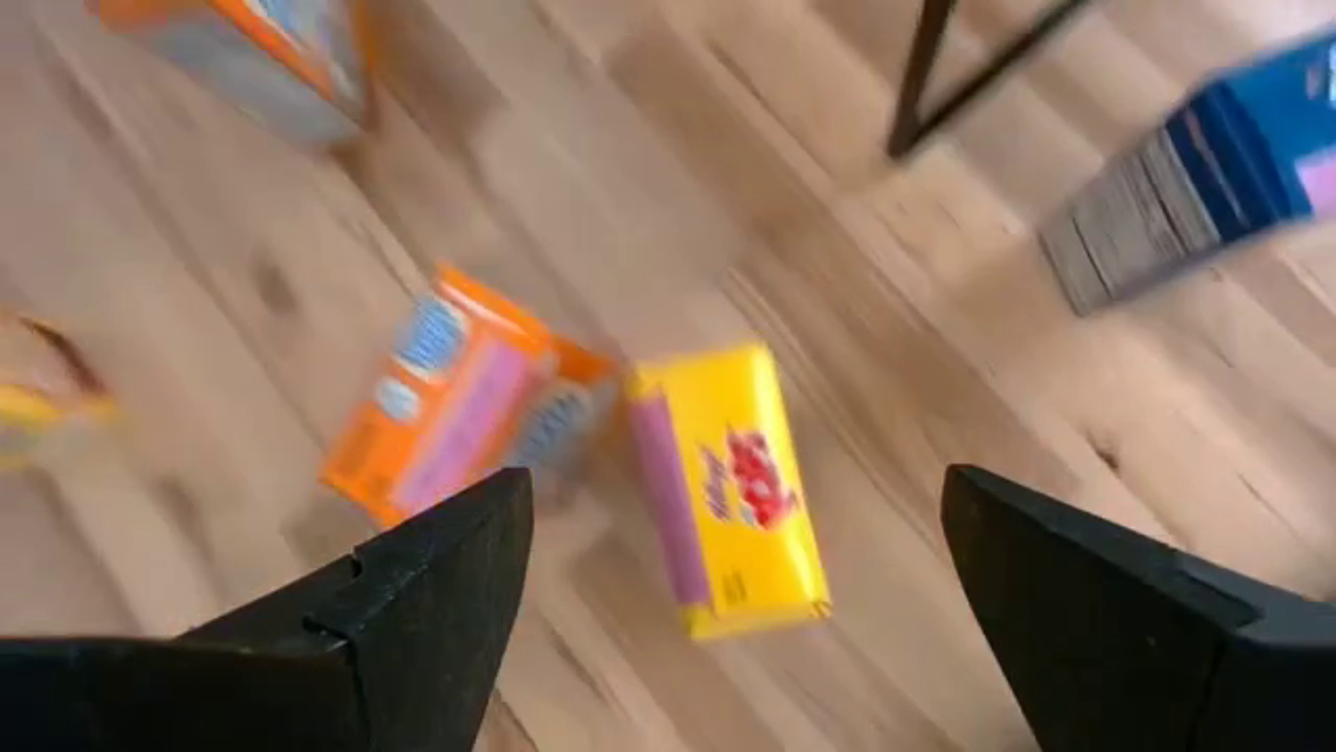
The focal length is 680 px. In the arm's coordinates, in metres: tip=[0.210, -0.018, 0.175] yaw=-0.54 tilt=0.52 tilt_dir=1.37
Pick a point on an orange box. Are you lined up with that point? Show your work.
Orange box: at (428, 437)
Where the gripper would land: (771, 481)
Offset right in the image ≈ -0.094 m
Offset up in the image ≈ 0.011 m
Image right, in the arm's axes = (cos(yaw), sin(yaw)) = (cos(-0.54), sin(-0.54)) = (0.858, -0.514)
Image up, in the arm's axes = (-sin(yaw), cos(yaw)) = (0.514, 0.858)
Move = offset right × image right + offset up × image up = -0.094 × (0.858, -0.514) + 0.011 × (0.514, 0.858) = (-0.075, 0.058) m
Target = tip + move = (0.210, -0.018) + (-0.075, 0.058) = (0.135, 0.040) m
Length of the move = √((-0.075)² + 0.058²) = 0.095 m
Lined up (within 0.02 m)? 0.095 ≥ 0.02, so no
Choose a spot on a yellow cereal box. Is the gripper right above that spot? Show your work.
Yellow cereal box: at (706, 404)
Where the gripper would land: (771, 481)
Offset right in the image ≈ -0.016 m
Offset up in the image ≈ 0.019 m
Image right, in the arm's axes = (cos(yaw), sin(yaw)) = (cos(-0.54), sin(-0.54)) = (0.858, -0.514)
Image up, in the arm's axes = (-sin(yaw), cos(yaw)) = (0.514, 0.858)
Move = offset right × image right + offset up × image up = -0.016 × (0.858, -0.514) + 0.019 × (0.514, 0.858) = (-0.004, 0.025) m
Target = tip + move = (0.210, -0.018) + (-0.004, 0.025) = (0.206, 0.007) m
Length of the move = √((-0.004)² + 0.025²) = 0.025 m
Lined up (within 0.02 m)? 0.025 ≥ 0.02, so no
